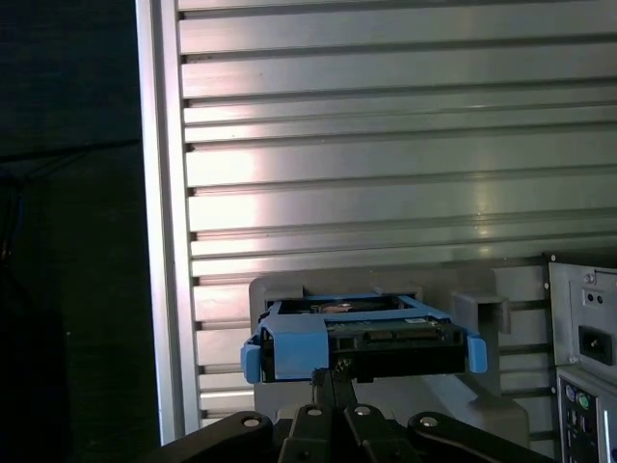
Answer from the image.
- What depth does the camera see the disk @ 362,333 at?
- 18.9 centimeters
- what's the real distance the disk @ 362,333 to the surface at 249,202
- 18.7 centimeters
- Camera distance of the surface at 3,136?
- 114.8 centimeters
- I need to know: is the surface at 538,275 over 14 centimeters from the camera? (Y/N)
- Y
